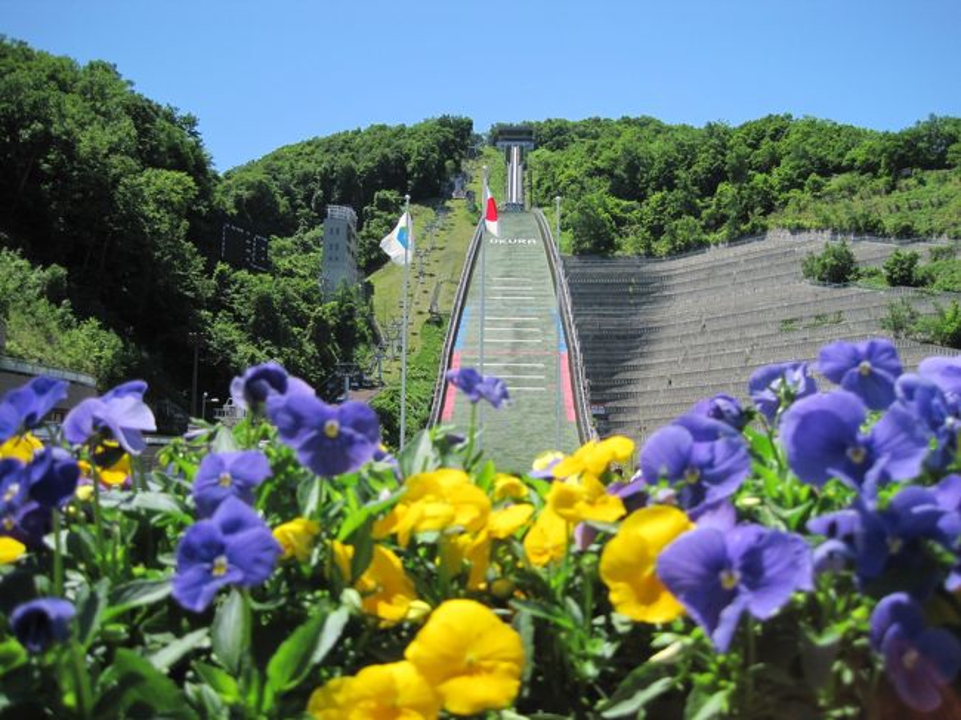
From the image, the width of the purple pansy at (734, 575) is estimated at 6.2 centimeters.
